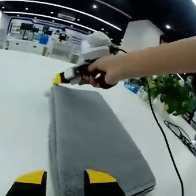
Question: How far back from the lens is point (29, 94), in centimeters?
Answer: It's 29.4 centimeters away.

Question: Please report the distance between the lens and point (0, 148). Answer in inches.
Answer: Its depth is about 4.8 inches.

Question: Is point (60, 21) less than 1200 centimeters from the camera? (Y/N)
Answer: Y

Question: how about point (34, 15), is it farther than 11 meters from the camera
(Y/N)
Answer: N

